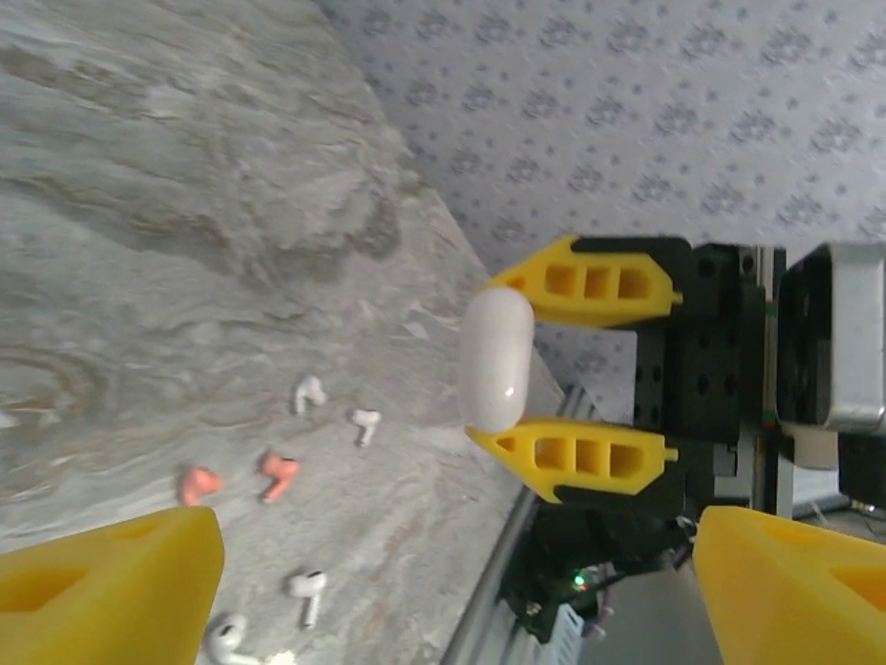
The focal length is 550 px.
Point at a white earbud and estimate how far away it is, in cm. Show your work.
Location: (309, 585)
Edges: (307, 574), (307, 628)
Apparent size = 628 − 574 = 54 px
Real size ≈ 3.1 cm
Depth = focal length × real size ÷ apparent size = 550 × 3.1 ÷ 54 = 31.6 cm
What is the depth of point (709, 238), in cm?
70.2
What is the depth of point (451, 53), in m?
0.742
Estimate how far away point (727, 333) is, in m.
0.178
